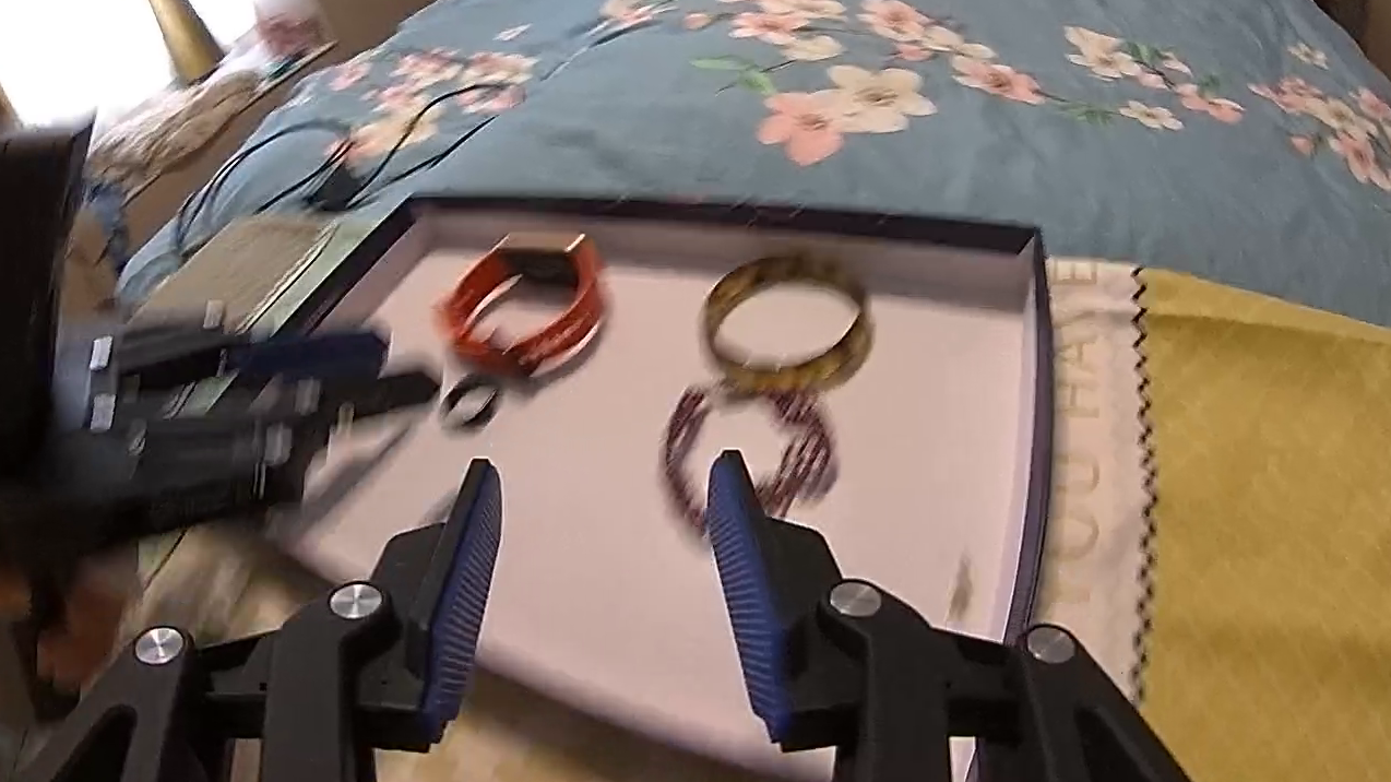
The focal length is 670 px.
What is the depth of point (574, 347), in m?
0.263
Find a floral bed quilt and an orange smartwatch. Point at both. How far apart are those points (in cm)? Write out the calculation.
Floral bed quilt: pixel (958, 16), depth ≈ 61.5 cm
Orange smartwatch: pixel (563, 262), depth ≈ 28.1 cm
Difference across the image ≈ 51.2 cm
Depth difference = 61.5 - 28.1 = 33.4 cm
Distance = √(difference across the image² + depth difference²) = √(51.2² + 33.4²) = 61.1 cm
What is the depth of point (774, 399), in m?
0.219
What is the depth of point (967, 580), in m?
0.153
